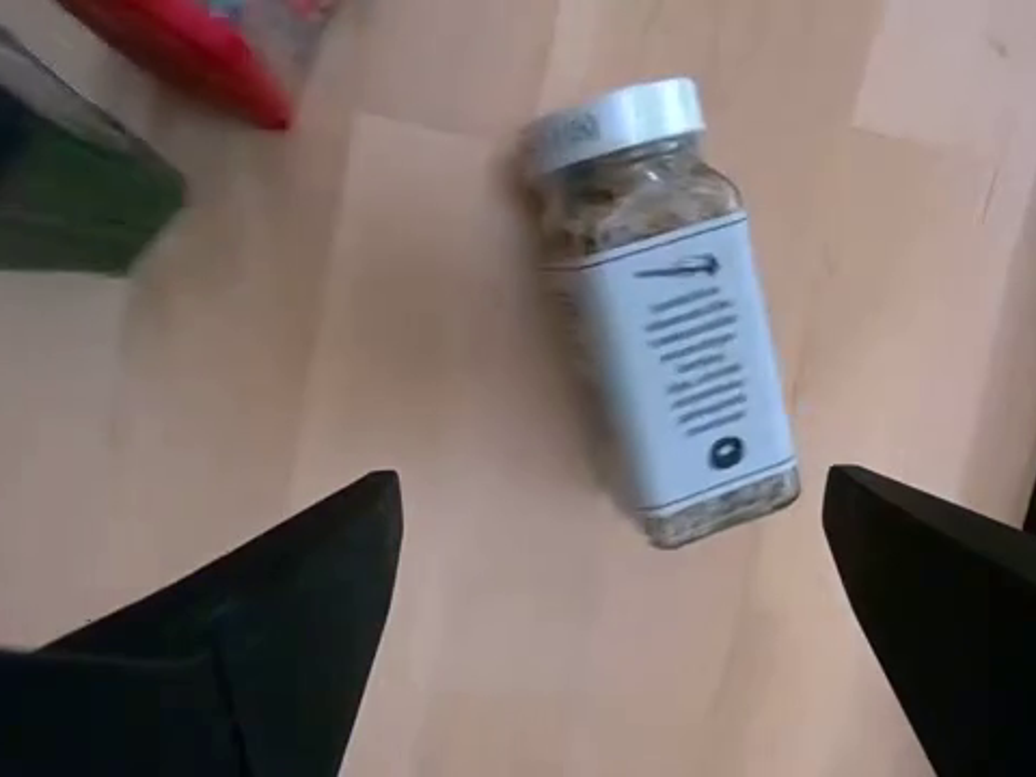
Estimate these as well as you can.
[request] So how long's the seasoning jar located at (648, 268) in mm? No need to be exact.
[reply] 105 mm
